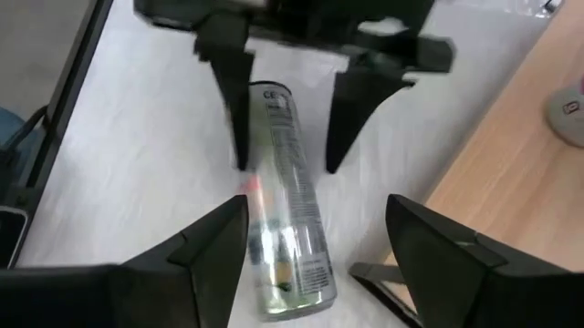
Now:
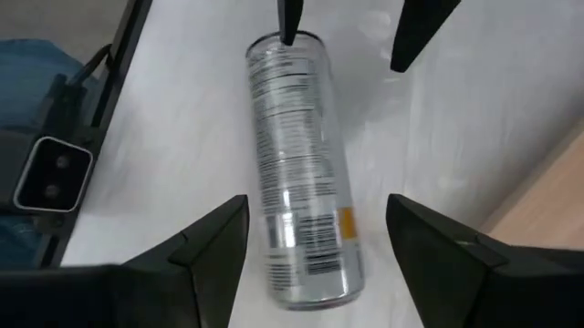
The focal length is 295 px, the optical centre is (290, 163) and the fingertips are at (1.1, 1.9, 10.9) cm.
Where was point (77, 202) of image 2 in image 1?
[10, 263]
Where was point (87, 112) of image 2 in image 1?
[21, 174]
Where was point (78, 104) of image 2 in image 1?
[12, 167]
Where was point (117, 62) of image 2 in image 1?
[54, 122]
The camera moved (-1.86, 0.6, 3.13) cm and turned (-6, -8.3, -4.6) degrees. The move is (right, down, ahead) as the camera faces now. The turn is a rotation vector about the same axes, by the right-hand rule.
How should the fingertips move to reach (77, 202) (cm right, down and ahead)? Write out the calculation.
In image 1: (10, 263)
Lens distortion: small
Corrected for the turn = (10, 263) rotated by (6, 8.3, 4.6) degrees = (82, 203)
Shift in x = 82 - 77 = 5 px, too small to triangulate
Depth: about 19.3 cm
Right of the camera: about -14.1 cm
Down from the camera: about 2.6 cm
Offset = (right, down, depth) - fingertips = (-14.1, 2.6, 19.3) - (1.1, 1.9, 10.9) = (-15.2, 0.7, 8.4) cm
Between the fingers? no
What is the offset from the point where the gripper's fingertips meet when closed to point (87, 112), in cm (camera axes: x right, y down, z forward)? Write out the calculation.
In image 1: (21, 174)
Lens distortion: small
Corrected for the turn = (21, 174) rotated by (6, 8.3, 4.6) degrees = (91, 126)
Shift in y = 126 - 112 = 14 px
Pixels from centre = 126 - 163 = -37 px
Depth = (focal length * move down - pixels from centre * move ahead) / shift = (295 * 0.6 - (-37) * 3.13) / 14 = (177 - (-115.81)) / 14 = 292.81 / 14 = 20.9 cm
Right of the camera: about -14.6 cm
Down from the camera: about -3.7 cm
Offset = (right, down, depth) - fingertips = (-14.6, -3.7, 20.9) - (1.1, 1.9, 10.9) = (-15.7, -5.6, 10.0) cm
Between the fingers? no
